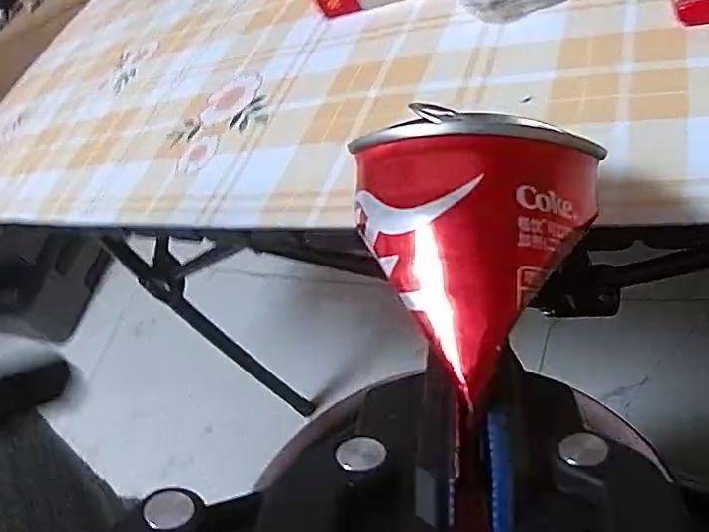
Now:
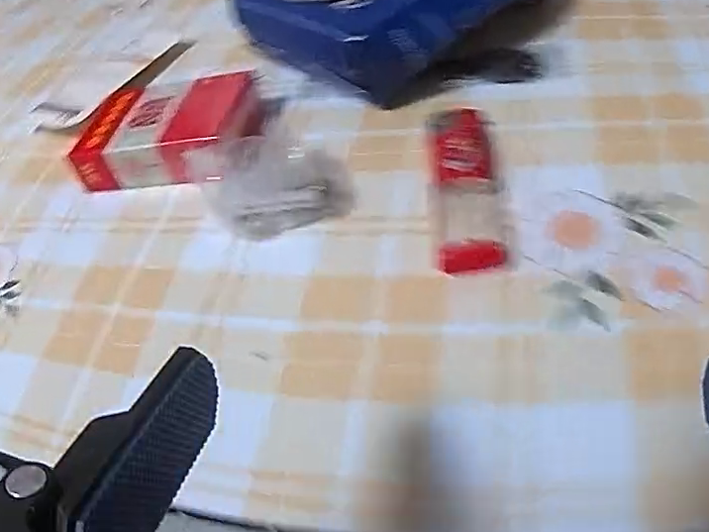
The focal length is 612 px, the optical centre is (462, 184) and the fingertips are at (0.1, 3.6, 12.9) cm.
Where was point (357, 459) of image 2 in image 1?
[626, 164]
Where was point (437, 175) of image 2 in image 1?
out of view
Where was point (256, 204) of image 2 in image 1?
out of view
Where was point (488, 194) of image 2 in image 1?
out of view
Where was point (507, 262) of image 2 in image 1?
out of view
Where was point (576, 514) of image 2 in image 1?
out of view
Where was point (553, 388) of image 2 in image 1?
out of view
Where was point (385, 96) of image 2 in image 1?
out of view
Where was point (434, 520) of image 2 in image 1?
[700, 205]
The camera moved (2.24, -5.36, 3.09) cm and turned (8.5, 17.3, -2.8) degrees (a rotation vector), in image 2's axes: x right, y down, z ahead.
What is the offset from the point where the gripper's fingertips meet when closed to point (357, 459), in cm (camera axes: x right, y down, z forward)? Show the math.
Match in image 1: (626, 164)
Lens distortion: too large to triangulate
Estimated depth ≈ 15.6 cm
Right of the camera ≈ -2.9 cm
Down from the camera ≈ 7.6 cm
From the fingertips = (right, down, depth) − fingertips = (-2.9, 7.6, 15.6) − (0.1, 3.6, 12.9) = (-3.0, 4.0, 2.7) cm
Is that point where the fingertips would close? no
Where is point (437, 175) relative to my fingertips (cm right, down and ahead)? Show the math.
Match in image 1: out of view, so can't triangulate
Estimated depth ≈ 23.1 cm
Right of the camera = (x − centre x) × depth ÷ focal length = (437 − 462) × 23.1 ÷ 612 = -0.9 cm
Down from the camera = (y − centre y) × depth ÷ focal length = (175 − 184) × 23.1 ÷ 612 = -0.3 cm
From the fingertips = (right, down, depth) − fingertips = (-0.9, -0.3, 23.1) − (0.1, 3.6, 12.9) = (-1.0, -3.9, 10.2) cm
Is that point where the fingertips would close? no
